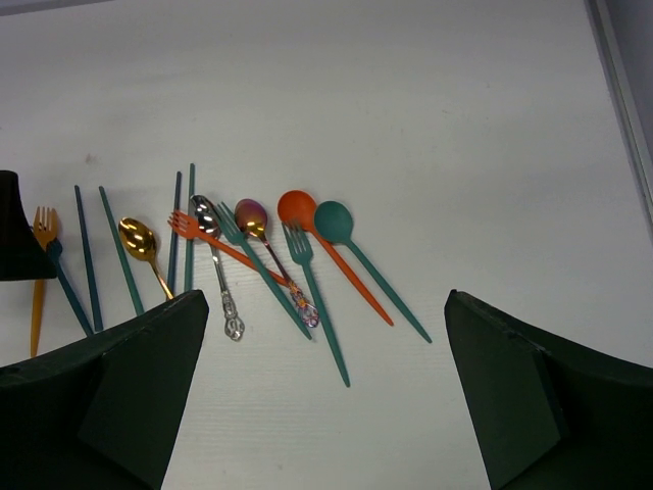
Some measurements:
Question: Left or right: which direction should I push the gold spoon at x=137, y=237 to close its gap with the photo's centre line?
Answer: Right.

Question: Taking x as the pixel column, increasing rightward, which object would argmin over x return: the orange spoon at x=296, y=204 or the gold spoon at x=137, y=237?
Answer: The gold spoon.

Question: If a printer prints this photo starting from its bottom edge, which of the orange spoon at x=296, y=204 or the teal chopstick at x=133, y=290 gets printed first?
Answer: The teal chopstick.

Question: Scanning the image from right to left, is the teal spoon at x=334, y=222 passed before the teal chopstick at x=133, y=290?
Answer: Yes.

